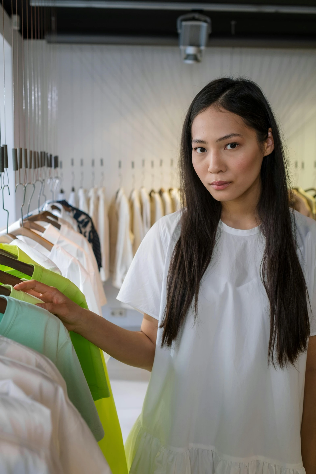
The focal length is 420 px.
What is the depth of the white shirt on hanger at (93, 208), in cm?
293.9
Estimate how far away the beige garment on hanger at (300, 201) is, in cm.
279.5
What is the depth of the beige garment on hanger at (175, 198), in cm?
304.1
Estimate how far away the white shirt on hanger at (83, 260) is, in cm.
179.1
